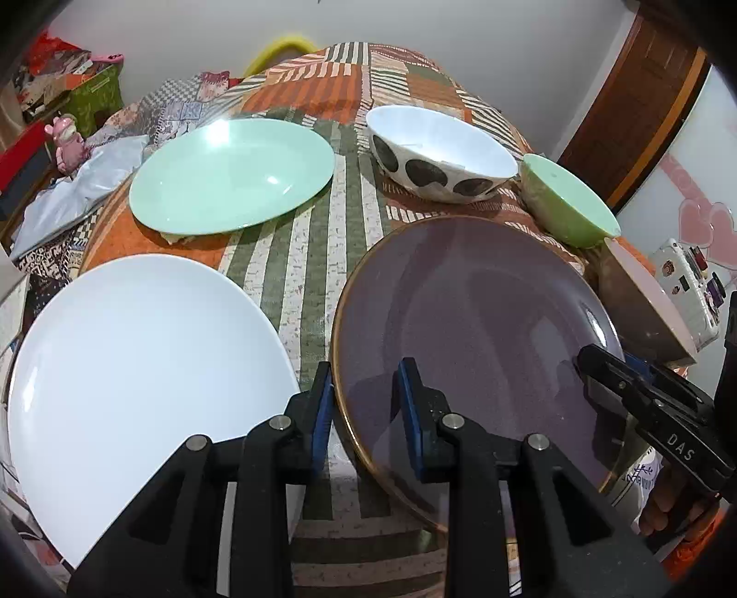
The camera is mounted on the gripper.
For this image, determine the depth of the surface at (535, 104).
56.1 inches.

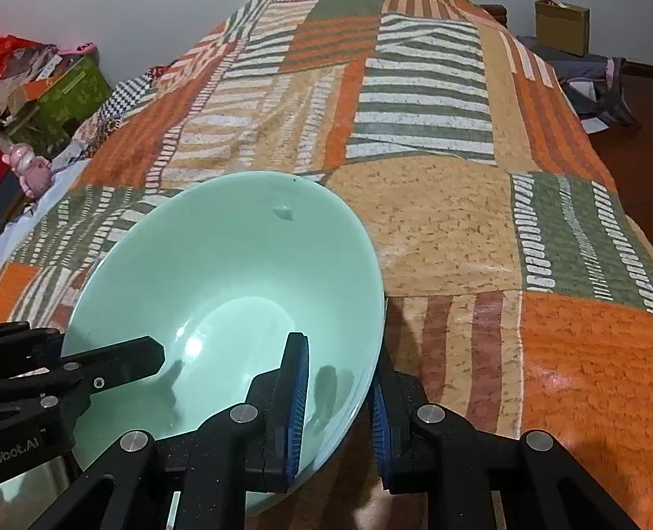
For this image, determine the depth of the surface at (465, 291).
6.2 inches.

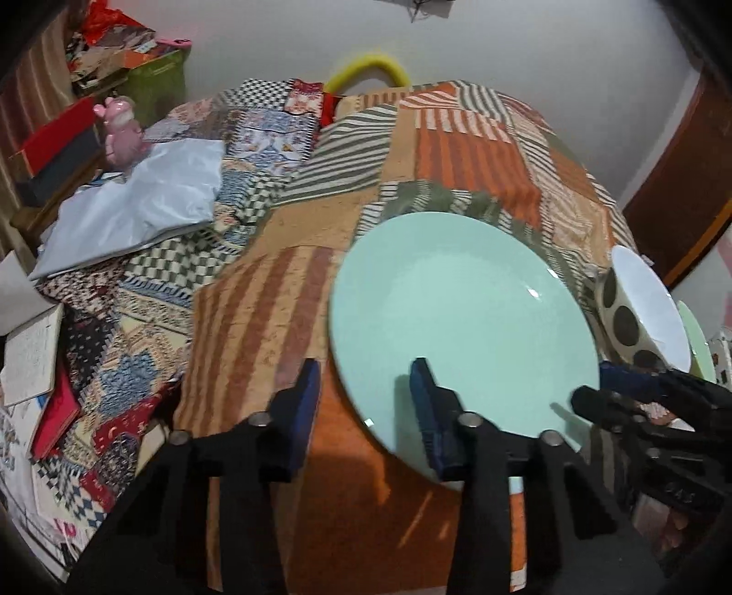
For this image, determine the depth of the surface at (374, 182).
10.2 inches.

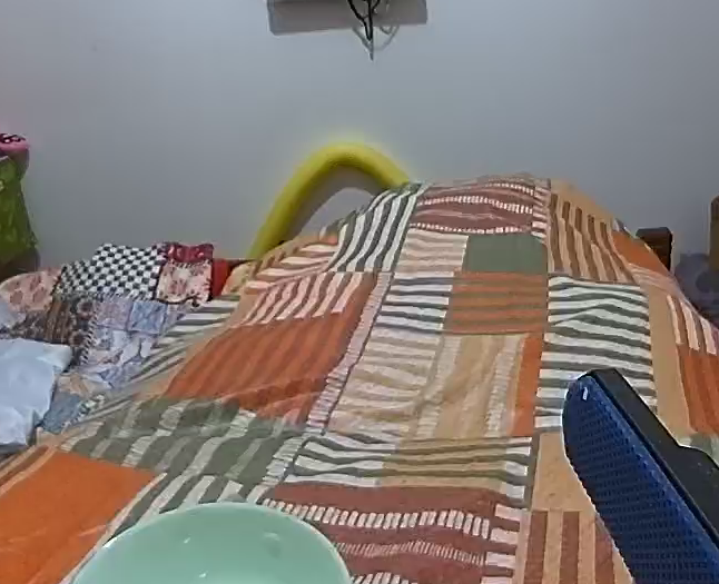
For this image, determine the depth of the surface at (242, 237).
78.1 inches.

